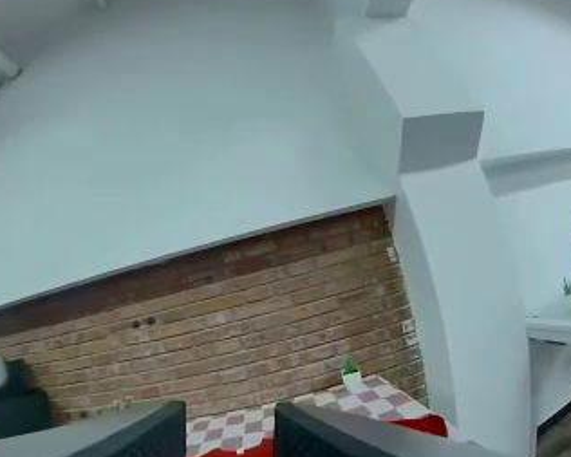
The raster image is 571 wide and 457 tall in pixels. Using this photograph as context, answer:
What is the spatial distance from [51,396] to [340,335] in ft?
4.461

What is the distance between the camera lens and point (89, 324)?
93.7 cm

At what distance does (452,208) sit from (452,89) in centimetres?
44.6

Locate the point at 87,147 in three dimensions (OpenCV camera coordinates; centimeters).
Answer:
(-83.8, -38.8, 99.3)

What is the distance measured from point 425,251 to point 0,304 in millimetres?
1779

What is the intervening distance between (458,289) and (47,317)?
1.734 metres

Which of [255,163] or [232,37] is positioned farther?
[232,37]

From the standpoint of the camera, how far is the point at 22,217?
0.883 m

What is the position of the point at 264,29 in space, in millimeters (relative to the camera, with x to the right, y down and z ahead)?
(-64, -980, 1230)

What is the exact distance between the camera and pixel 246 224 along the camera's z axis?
977 mm

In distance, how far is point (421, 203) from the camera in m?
1.013

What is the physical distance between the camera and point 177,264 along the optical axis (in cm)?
104.7

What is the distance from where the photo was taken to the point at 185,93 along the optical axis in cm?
109.6

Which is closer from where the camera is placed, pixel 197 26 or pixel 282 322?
pixel 282 322

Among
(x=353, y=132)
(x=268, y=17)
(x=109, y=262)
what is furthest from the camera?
(x=268, y=17)

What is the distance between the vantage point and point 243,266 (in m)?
1.076

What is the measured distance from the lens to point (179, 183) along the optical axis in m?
0.991

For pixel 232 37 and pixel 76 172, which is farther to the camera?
pixel 232 37

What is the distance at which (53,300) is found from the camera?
0.937 m

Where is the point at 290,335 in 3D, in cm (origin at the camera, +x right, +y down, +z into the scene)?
(2.7, 41.7, 103.0)

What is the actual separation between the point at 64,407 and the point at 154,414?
4.625 feet

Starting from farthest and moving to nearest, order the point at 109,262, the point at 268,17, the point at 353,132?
the point at 268,17
the point at 353,132
the point at 109,262

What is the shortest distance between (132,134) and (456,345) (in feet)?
4.958
